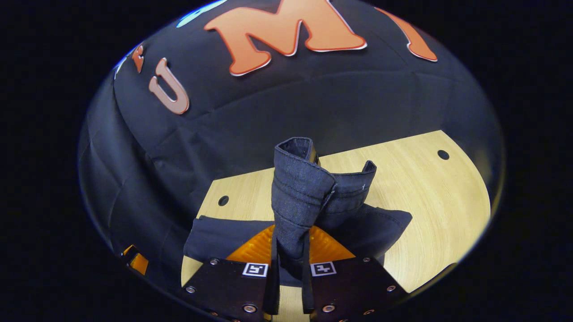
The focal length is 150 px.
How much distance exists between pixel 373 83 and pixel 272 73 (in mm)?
255

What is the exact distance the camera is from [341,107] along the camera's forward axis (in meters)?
0.337

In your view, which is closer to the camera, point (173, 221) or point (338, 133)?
point (338, 133)

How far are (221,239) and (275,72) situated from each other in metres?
0.552

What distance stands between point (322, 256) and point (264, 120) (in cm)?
40.2

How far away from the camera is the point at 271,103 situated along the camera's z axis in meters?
0.357

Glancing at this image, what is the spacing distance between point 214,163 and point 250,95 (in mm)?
391

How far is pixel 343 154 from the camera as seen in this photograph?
1.510ft

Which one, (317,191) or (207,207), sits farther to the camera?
(207,207)

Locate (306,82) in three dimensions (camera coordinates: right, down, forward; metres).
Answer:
(0.046, -0.228, 0.296)

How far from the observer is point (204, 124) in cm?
43.8

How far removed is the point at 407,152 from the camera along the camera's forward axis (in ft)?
1.110

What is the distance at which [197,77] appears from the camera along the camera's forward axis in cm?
29.1

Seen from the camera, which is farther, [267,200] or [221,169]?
[221,169]

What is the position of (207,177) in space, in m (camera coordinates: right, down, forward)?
(-0.413, 0.075, 0.663)

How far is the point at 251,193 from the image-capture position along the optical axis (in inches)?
19.41

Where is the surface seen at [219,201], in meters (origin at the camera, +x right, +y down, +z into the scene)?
(-0.277, 0.172, 0.517)

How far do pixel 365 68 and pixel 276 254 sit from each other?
0.416 m

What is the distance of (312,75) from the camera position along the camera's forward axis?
0.279 m

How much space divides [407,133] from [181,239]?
146.7 cm

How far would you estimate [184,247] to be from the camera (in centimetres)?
34.6

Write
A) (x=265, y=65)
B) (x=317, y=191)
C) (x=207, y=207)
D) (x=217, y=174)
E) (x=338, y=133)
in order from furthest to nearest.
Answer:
(x=217, y=174)
(x=207, y=207)
(x=338, y=133)
(x=265, y=65)
(x=317, y=191)

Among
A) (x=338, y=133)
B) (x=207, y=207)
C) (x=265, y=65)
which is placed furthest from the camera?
(x=207, y=207)
